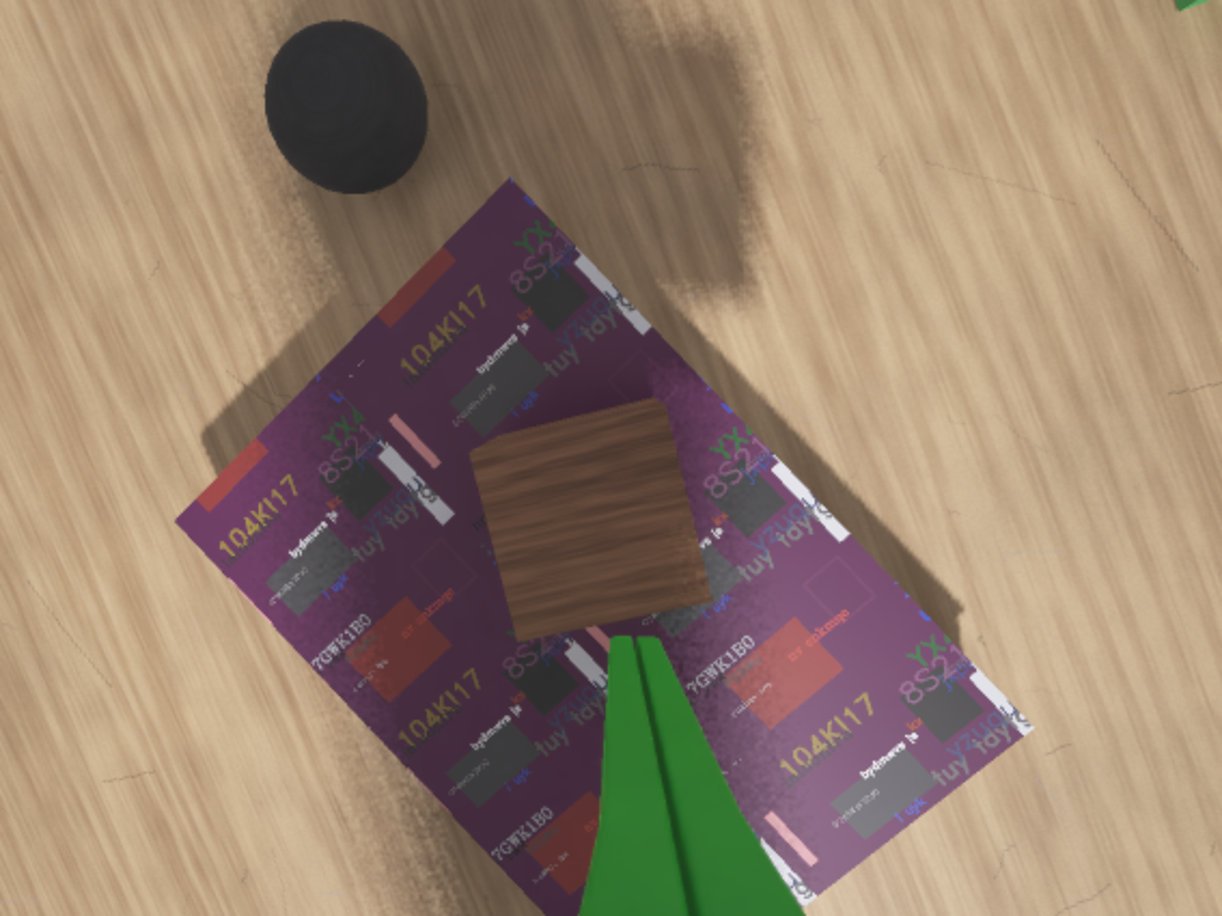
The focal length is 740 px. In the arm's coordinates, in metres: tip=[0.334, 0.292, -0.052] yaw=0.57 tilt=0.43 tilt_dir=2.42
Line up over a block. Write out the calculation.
Block: pixel (591, 520)
Spot straight below the gripper: (628, 596)
Error right in the image ~ -0.008 m
Error up in the image ~ 0.016 m
Image right, in the arm's axes = (cos(yaw), sin(yaw)) = (cos(0.57), sin(0.57)) = (0.842, 0.540)
Image up, in the arm's axes = (-sin(yaw), cos(yaw)) = (-0.540, 0.842)
Move = error right * image right + error up * image up = -0.008 * (0.842, 0.540) + 0.016 * (-0.540, 0.842) = (-0.015, 0.009) m
Goal = tip + move = (0.334, 0.292) + (-0.015, 0.009) = (0.319, 0.301) m
Length of the move = sqrt((-0.015)**2 + 0.009**2) = 0.017 m
Lined up to begin with (within 0.02 m)? 0.017 < 0.02, so yes
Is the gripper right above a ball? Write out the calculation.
Ball: pixel (345, 106)
Spot straight below the gripper: (628, 596)
Error right in the image ~ -0.070 m
Error up in the image ~ 0.109 m
Image right, in the arm's axes = (cos(yaw), sin(yaw)) = (cos(0.57), sin(0.57)) = (0.842, 0.540)
Image up, in the arm's axes = (-sin(yaw), cos(yaw)) = (-0.540, 0.842)
Move = error right * image right + error up * image up = -0.070 * (0.842, 0.540) + 0.109 * (-0.540, 0.842) = (-0.118, 0.054) m
Goal = tip + move = (0.334, 0.292) + (-0.118, 0.054) = (0.216, 0.346) m
Length of the move = sqrt((-0.118)**2 + 0.054**2) = 0.130 m
Lined up (within 0.02 m)? 0.130 >= 0.02, so no
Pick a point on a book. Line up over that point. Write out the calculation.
Book: pixel (524, 723)
Spot straight below the gripper: (628, 596)
Error right in the image ~ -0.025 m
Error up in the image ~ -0.049 m
Image right, in the arm's axes = (cos(yaw), sin(yaw)) = (cos(0.57), sin(0.57)) = (0.842, 0.540)
Image up, in the arm's axes = (-sin(yaw), cos(yaw)) = (-0.540, 0.842)
Move = error right * image right + error up * image up = -0.025 * (0.842, 0.540) + (-0.049) * (-0.540, 0.842) = (0.005, -0.055) m
Goal = tip + move = (0.334, 0.292) + (0.005, -0.055) = (0.339, 0.237) m
Length of the move = sqrt(0.005**2 + (-0.055)**2) = 0.055 m
Lined up to begin with (within 0.02 m)? 0.055 >= 0.02, so no
